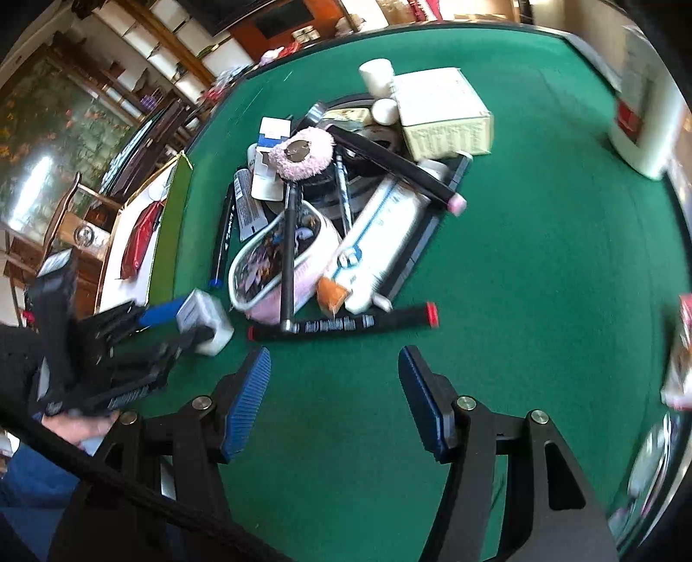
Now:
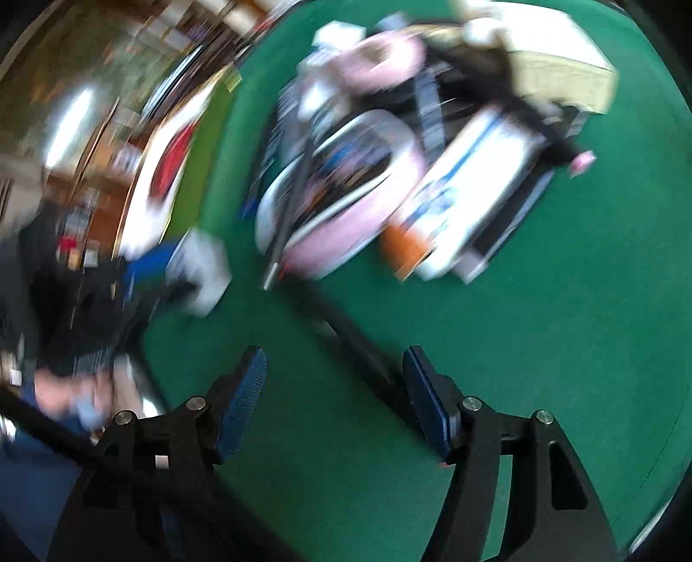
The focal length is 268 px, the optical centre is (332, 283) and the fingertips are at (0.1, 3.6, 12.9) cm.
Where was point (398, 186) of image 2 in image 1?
[322, 256]
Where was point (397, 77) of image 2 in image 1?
[317, 167]
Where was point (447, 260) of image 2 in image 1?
[367, 300]
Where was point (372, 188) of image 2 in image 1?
[301, 261]
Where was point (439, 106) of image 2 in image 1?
[349, 185]
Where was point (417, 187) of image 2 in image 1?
[336, 254]
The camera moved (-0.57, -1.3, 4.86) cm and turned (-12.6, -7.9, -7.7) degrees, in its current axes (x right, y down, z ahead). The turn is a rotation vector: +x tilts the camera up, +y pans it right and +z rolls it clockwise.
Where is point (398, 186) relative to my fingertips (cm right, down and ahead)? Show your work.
Match in image 1: (322, 256)
Lens distortion: too large to triangulate
Depth by eye: about 12.2 cm
Right of the camera: about 3.3 cm
Down from the camera: about -4.7 cm
From the fingertips = (right, down, depth) - fingertips = (3.3, -4.7, 12.2) - (0.1, 3.6, 12.9) = (3.2, -8.3, -0.7) cm
Is that point where the fingertips would close? no
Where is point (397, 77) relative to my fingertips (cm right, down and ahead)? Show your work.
Match in image 1: (317, 167)
Lens distortion: too large to triangulate
Depth by eye: about 13.2 cm
Right of the camera: about 4.2 cm
Down from the camera: about -13.4 cm
From the fingertips = (right, down, depth) - fingertips = (4.2, -13.4, 13.2) - (0.1, 3.6, 12.9) = (4.1, -17.0, 0.3) cm
Is that point where the fingertips would close? no
